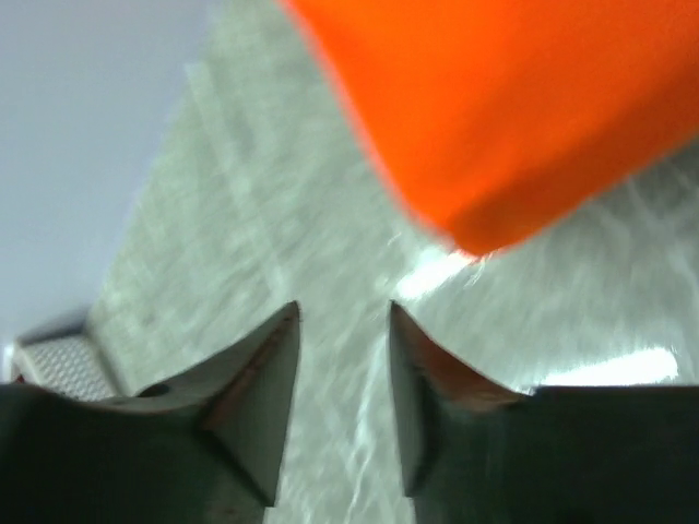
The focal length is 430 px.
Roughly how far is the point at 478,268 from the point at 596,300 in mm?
49

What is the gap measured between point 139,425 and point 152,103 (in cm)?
31.4

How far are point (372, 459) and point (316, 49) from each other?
0.249 metres

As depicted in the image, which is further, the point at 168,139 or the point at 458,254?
the point at 168,139

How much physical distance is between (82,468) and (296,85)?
224 mm

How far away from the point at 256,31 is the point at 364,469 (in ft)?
0.932

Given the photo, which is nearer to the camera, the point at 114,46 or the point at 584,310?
the point at 584,310

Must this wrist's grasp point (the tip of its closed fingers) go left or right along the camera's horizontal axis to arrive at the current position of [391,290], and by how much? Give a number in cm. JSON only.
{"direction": "right", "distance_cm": 2.3}

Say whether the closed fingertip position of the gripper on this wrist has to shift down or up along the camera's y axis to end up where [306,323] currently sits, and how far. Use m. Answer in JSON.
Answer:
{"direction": "down", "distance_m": 0.024}

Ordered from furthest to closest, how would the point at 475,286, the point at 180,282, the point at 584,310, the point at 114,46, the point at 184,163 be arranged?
the point at 180,282, the point at 184,163, the point at 114,46, the point at 475,286, the point at 584,310

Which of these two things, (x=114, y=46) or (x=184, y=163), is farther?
(x=184, y=163)

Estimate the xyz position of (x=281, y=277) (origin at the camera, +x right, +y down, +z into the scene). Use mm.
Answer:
(-52, 12, 289)

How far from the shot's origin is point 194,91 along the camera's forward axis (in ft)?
0.958

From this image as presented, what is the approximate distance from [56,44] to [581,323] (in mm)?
295

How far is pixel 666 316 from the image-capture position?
0.496 feet

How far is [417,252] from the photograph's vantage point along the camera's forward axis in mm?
213

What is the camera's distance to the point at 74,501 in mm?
39

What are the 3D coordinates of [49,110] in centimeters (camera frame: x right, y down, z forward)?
(-19.2, -9.3, 26.4)

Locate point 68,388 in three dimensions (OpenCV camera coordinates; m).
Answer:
(-0.386, 0.170, 0.564)

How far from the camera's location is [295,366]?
139mm

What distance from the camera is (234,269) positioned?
1.062ft

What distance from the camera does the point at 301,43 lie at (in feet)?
0.725

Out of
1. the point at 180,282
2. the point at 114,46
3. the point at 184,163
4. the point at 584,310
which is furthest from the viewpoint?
the point at 180,282

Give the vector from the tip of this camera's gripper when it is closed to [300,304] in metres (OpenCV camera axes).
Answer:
(-0.033, 0.011, 0.135)

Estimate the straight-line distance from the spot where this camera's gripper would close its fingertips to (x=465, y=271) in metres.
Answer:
0.075

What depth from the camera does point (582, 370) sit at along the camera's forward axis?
0.579ft

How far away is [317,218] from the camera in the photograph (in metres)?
0.251
